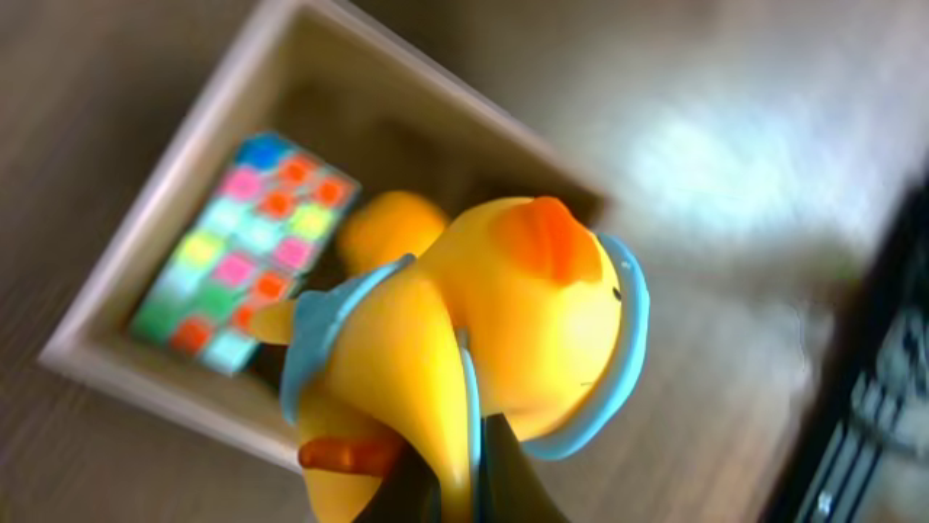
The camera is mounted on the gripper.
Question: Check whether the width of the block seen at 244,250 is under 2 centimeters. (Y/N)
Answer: N.

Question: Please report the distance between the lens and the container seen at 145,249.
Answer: Close to 20.8 centimeters.

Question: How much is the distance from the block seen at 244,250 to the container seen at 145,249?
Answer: Looks like 4.5 centimeters.

